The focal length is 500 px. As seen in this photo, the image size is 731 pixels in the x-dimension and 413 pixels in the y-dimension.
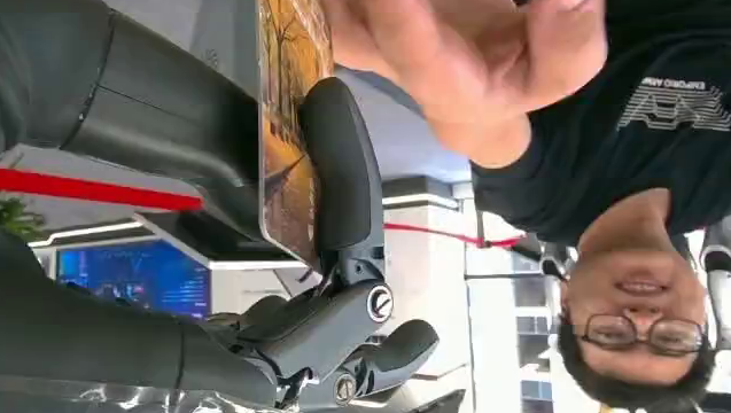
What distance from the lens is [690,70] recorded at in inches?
31.58

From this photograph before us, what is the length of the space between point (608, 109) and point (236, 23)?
908 mm

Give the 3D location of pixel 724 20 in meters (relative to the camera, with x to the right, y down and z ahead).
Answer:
(0.536, -0.279, 0.788)

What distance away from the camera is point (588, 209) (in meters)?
0.790

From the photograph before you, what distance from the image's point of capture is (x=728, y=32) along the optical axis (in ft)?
2.617

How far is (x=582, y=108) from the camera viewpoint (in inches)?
30.28

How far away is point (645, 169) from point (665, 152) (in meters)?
0.042

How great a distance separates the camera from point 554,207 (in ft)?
2.597

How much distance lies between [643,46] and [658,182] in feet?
0.679

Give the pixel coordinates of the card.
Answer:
(289,99)

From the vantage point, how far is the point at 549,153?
751 mm

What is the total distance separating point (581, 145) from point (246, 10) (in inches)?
35.52

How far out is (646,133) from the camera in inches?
31.15

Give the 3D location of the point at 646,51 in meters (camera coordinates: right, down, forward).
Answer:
(0.419, -0.233, 0.778)

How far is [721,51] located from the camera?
805 millimetres
